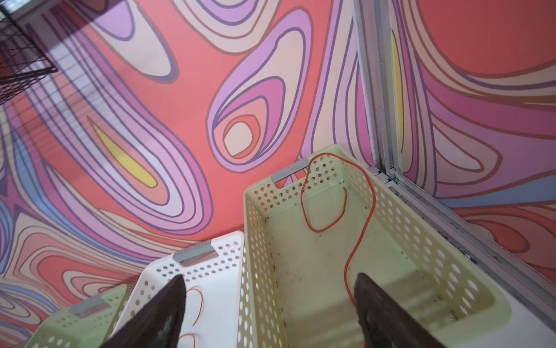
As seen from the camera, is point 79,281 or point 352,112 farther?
point 79,281

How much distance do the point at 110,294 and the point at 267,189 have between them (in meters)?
0.333

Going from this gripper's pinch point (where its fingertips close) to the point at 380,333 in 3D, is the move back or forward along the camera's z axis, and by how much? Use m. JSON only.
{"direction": "back", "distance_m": 0.018}

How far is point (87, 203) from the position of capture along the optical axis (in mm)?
389

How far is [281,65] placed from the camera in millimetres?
326

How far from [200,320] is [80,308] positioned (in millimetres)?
242

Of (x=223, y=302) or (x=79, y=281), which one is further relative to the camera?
(x=79, y=281)

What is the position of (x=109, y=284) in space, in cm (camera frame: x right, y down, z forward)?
(-39.4, 26.0, 48.8)

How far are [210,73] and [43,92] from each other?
0.823ft

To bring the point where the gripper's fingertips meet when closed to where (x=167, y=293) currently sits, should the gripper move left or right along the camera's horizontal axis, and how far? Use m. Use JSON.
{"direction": "left", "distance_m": 0.040}

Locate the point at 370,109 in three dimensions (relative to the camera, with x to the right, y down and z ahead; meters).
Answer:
(0.199, -0.114, 0.373)

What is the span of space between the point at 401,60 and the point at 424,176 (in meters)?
0.196

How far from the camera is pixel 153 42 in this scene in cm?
28.9

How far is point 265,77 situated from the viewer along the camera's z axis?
0.332 m

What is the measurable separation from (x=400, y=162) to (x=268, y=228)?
1.001 feet

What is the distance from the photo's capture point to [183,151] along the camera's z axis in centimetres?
37.1

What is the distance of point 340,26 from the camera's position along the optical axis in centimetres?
31.0

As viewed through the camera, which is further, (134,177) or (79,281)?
(79,281)

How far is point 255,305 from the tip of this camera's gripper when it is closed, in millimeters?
153

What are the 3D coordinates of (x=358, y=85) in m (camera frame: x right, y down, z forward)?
(0.168, -0.151, 0.357)

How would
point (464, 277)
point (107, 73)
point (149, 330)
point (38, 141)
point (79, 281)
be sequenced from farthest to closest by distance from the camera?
point (79, 281)
point (38, 141)
point (107, 73)
point (464, 277)
point (149, 330)

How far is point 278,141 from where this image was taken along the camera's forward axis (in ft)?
1.269

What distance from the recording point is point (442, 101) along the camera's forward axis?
0.258 metres

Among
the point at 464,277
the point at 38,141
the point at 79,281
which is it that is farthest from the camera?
the point at 79,281

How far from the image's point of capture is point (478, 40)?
0.194 metres

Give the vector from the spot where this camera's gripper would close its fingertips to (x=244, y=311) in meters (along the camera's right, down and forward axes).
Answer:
(-0.025, 0.102, 0.135)

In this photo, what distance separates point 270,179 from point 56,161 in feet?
1.263
